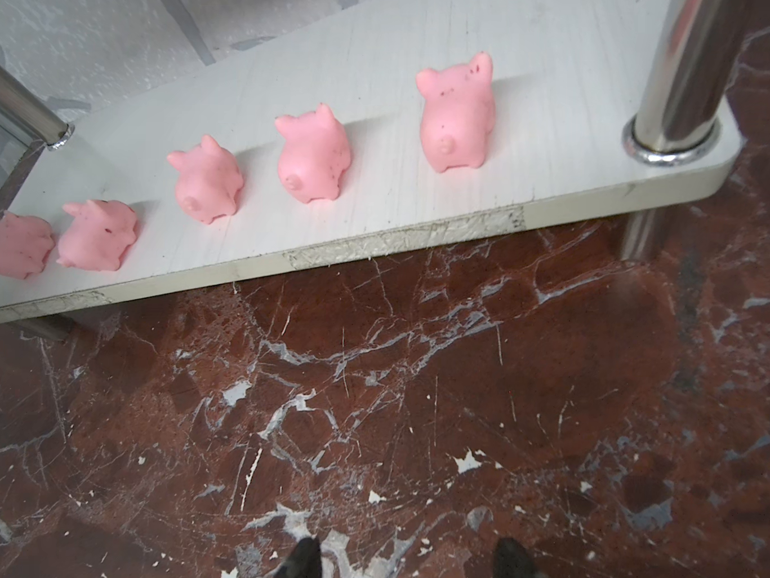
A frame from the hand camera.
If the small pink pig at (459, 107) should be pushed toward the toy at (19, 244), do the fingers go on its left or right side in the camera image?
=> right
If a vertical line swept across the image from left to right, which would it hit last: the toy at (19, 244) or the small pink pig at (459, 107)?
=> the small pink pig
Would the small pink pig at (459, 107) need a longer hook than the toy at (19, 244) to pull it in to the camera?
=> no
